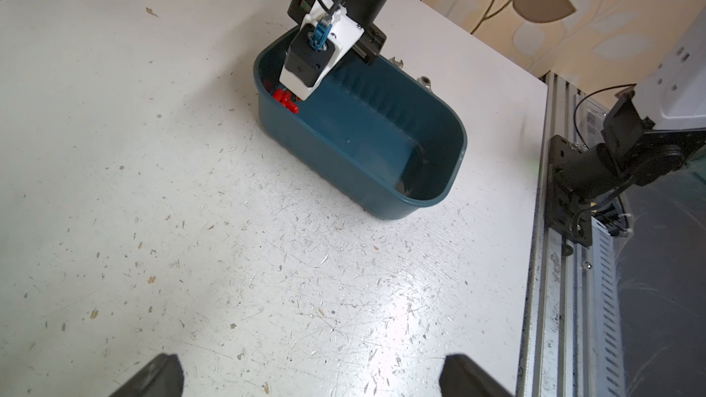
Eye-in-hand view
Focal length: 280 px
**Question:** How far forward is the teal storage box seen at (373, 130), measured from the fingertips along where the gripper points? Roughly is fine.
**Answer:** 33 cm.

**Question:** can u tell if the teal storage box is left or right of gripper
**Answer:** Right.

